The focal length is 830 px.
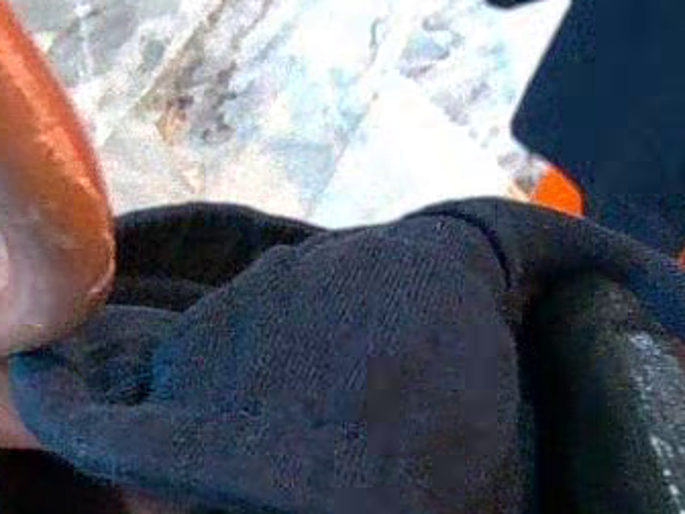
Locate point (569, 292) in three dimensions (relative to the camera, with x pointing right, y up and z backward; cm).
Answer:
(2.4, -0.4, -8.6)

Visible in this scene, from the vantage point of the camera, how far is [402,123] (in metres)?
1.12

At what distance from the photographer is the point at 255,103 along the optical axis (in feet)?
3.70

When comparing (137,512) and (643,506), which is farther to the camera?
(137,512)

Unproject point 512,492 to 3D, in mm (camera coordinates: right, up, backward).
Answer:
(14, -19, -64)

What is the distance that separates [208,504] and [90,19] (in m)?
1.27

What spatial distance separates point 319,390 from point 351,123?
1071 millimetres

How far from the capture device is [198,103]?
112.1 cm

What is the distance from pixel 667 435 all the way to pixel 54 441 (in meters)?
0.04

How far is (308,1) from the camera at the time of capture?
1271 millimetres

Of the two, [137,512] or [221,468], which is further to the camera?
[137,512]

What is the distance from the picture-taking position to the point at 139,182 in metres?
1.03

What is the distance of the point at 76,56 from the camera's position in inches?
46.03

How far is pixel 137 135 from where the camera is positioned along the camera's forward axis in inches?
42.51

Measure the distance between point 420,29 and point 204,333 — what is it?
1237 mm

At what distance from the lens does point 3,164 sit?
0.05 metres

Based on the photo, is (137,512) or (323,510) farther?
(137,512)

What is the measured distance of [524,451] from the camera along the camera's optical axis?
0.07 metres

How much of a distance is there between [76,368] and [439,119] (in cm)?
109.3

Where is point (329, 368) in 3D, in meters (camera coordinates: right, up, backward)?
(-0.001, -0.008, -0.061)

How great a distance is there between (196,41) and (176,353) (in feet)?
3.91
